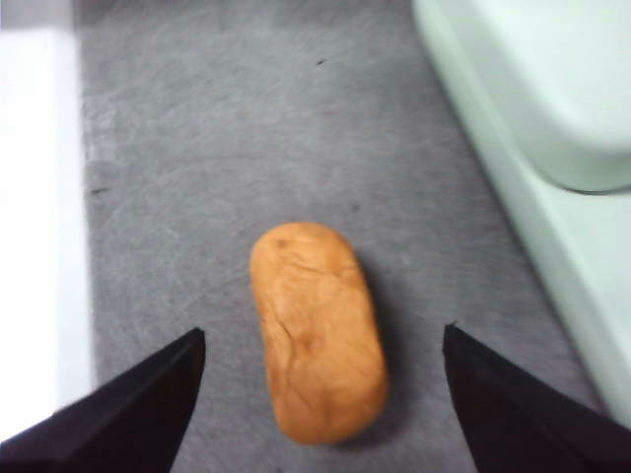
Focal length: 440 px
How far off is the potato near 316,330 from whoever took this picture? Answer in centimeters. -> 17.2 cm.
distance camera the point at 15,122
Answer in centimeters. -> 27.7 cm.
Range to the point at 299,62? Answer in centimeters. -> 29.7 cm.
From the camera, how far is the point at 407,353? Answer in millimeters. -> 213 mm.
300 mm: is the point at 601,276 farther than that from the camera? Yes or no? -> No.
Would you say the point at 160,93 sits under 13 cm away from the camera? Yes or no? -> No.
